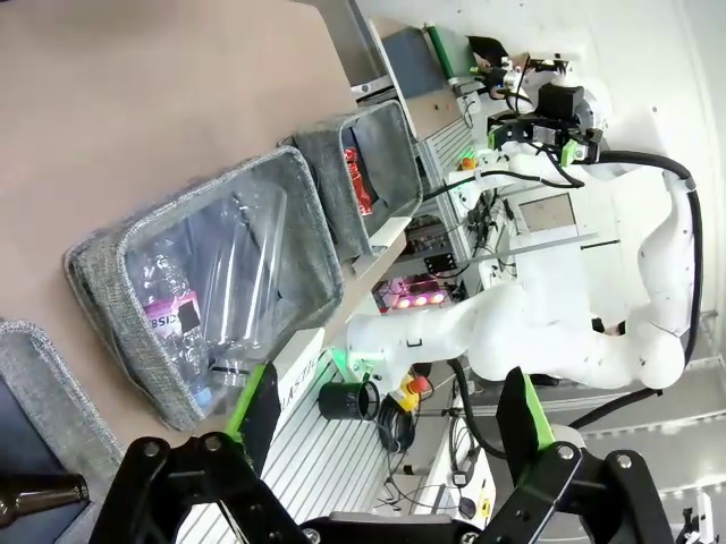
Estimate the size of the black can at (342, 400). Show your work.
Physical size ≈ 12.6 cm
Edge pixels: (319, 400), (379, 400)
Apparent size = 379 − 319 = 60 px
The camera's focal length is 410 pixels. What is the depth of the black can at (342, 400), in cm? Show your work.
Distance = focal length × physical size / apparent size = 410 × 12.6 / 60 = 86.1 cm
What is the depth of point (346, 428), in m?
0.893
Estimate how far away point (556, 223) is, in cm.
243.7
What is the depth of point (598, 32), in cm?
216.0
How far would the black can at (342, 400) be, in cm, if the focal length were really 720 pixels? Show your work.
Distance = focal length × physical size / apparent size = 720 × 12.6 / 60 = 151.2 cm
